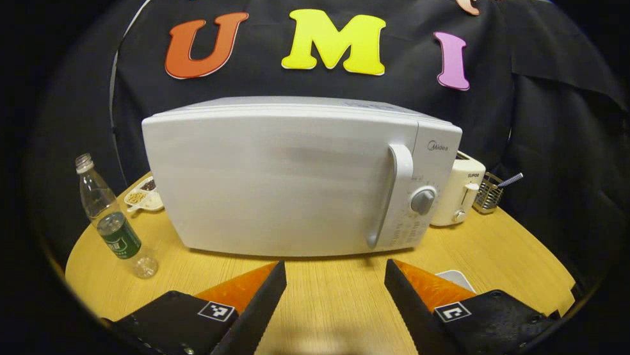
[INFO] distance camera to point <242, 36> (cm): 48
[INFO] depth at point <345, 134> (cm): 19
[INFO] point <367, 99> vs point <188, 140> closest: point <188, 140>
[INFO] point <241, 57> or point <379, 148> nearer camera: point <379, 148>
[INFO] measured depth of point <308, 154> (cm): 20
